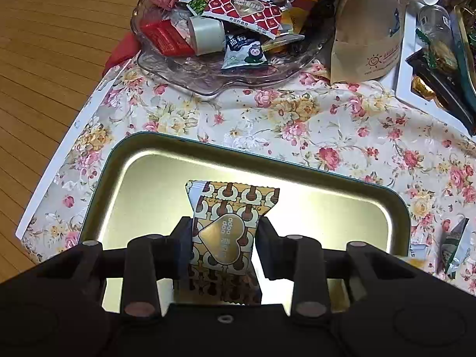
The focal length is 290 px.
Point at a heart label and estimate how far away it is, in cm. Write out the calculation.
Position in the image: (220, 236)
Edges: (209, 252), (244, 226)
Size in pixels = √((244 - 209)² + (252 - 226)²) = 44 px
Real size ≈ 2.0 cm
Depth = focal length × real size / size in pixels = 290 × 2.0 / 44 = 13.2 cm
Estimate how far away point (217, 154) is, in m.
0.283
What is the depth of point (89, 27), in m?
0.769
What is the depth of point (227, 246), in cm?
13.2
